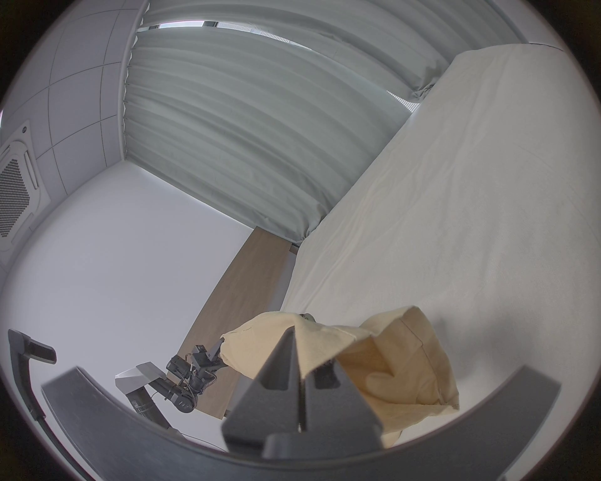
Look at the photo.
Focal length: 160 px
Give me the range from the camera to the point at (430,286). 26 centimetres
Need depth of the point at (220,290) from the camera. 107 centimetres
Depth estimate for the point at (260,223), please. 150 centimetres
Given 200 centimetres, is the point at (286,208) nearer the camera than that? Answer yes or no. yes
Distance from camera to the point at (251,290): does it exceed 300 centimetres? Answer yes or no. no
